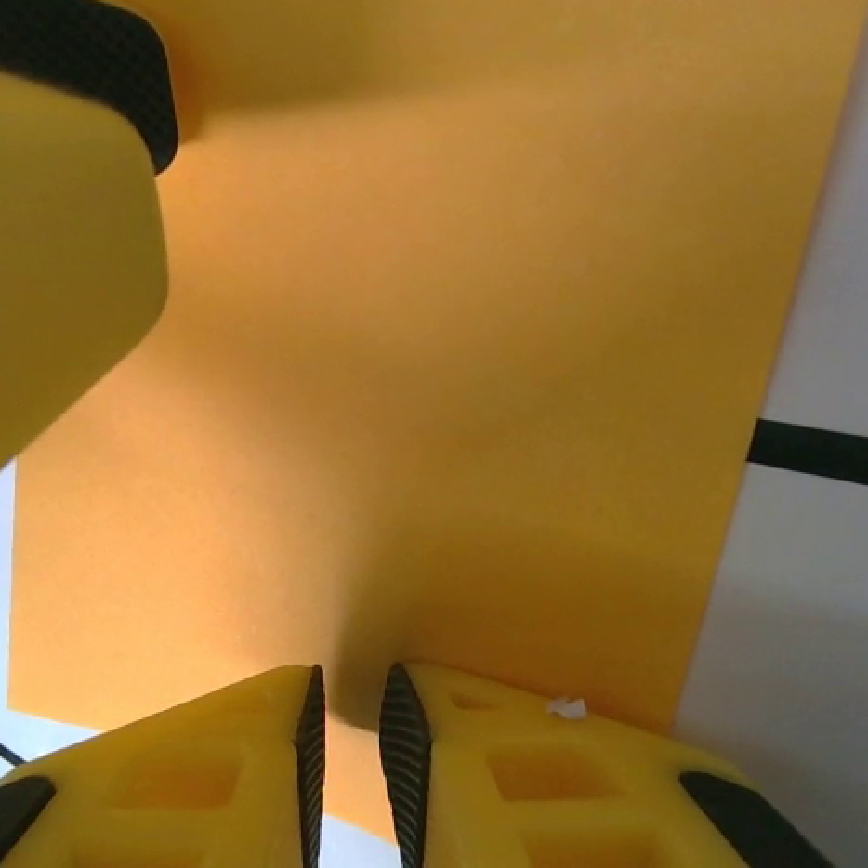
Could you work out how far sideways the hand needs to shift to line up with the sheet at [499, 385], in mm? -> Right: 13 mm.
